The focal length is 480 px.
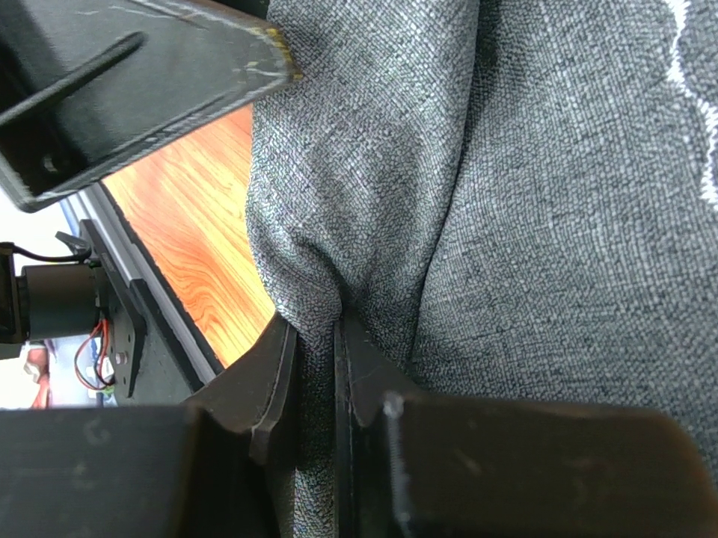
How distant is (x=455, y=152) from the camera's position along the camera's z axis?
0.127 meters

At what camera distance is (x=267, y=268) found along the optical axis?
0.419ft

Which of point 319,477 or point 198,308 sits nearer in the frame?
point 319,477

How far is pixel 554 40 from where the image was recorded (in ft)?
0.359

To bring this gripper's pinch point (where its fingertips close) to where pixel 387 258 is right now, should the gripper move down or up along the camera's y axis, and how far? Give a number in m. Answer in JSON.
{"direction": "up", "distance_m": 0.019}

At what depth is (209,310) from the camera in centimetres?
26.0

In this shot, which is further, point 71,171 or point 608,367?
point 71,171

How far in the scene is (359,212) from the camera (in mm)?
130

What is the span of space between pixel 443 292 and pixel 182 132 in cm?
8.1

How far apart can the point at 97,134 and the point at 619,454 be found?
0.135 m

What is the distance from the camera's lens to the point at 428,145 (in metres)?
0.128

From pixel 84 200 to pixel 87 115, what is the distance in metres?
0.416

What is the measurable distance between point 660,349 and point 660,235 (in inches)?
0.87

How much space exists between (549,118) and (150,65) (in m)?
0.094

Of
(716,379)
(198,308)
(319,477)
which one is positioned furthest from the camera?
(198,308)

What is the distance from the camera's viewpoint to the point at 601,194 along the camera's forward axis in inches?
4.17

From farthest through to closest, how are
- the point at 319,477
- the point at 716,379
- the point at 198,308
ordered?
the point at 198,308
the point at 319,477
the point at 716,379

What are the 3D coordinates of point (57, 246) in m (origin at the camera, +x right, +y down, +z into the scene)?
(-0.306, -0.023, 0.461)

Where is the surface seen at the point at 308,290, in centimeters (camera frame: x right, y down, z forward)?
(-1.3, 0.5, 12.3)

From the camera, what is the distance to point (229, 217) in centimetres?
23.5

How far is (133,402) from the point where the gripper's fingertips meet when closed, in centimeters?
28.2

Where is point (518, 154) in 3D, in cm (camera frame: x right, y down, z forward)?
(3.7, -2.7, 11.7)

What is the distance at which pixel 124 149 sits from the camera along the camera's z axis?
0.402 ft

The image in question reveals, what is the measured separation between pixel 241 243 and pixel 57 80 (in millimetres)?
118

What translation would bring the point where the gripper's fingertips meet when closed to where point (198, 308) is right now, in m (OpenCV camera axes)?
(-0.078, 0.006, 0.122)

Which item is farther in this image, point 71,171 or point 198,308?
point 198,308

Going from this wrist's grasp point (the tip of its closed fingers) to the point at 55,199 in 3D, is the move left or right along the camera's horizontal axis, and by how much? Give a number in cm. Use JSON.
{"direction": "left", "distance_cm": 7.0}
